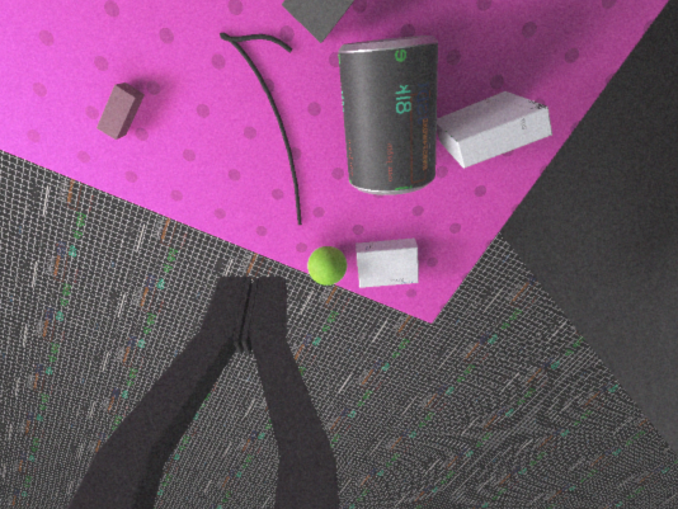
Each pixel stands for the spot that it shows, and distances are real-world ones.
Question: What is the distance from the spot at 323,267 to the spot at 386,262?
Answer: 2.6in

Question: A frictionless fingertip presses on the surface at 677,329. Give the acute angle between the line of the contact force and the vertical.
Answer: 90°

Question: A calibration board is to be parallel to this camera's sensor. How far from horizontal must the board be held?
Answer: 29°

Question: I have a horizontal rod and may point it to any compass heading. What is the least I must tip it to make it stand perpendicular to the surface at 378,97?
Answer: 73°

